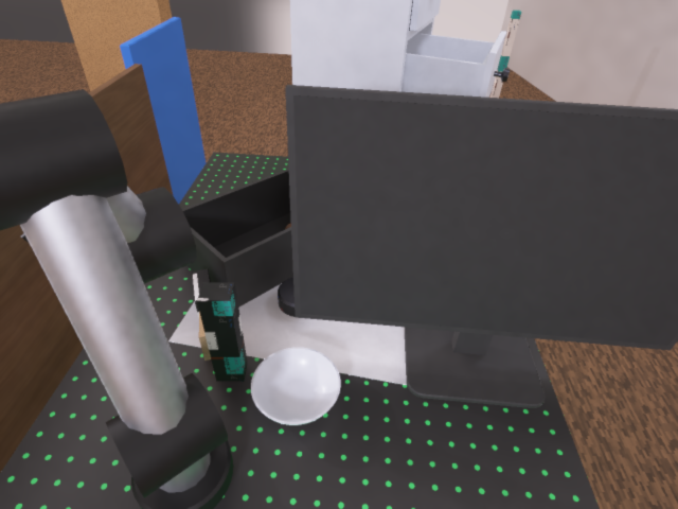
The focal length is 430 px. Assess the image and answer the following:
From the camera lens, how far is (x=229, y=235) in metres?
0.971

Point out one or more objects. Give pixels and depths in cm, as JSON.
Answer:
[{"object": "bowl", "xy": [296, 385], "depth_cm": 68.5}, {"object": "monitor", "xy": [483, 228], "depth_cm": 56.5}, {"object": "box", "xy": [222, 330], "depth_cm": 61.3}]

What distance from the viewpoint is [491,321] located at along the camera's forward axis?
671 mm

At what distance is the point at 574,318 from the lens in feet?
2.138

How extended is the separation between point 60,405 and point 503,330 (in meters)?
0.694

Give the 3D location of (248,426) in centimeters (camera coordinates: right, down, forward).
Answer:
(-13.4, 25.5, 63.2)

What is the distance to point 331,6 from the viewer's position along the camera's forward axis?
2.588 feet

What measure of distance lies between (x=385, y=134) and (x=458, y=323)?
340 millimetres

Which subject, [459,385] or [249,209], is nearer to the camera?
[459,385]

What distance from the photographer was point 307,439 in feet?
2.033

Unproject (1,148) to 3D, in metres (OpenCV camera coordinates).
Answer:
(-0.247, -0.077, 0.313)

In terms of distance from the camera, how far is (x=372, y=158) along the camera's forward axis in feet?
1.694

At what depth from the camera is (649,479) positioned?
125.4 cm

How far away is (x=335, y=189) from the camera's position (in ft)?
1.795

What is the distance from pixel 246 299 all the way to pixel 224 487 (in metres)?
0.350

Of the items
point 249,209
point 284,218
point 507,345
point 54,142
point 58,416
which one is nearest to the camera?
point 54,142

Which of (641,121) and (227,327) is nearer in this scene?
(641,121)

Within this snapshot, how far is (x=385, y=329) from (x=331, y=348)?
0.110m
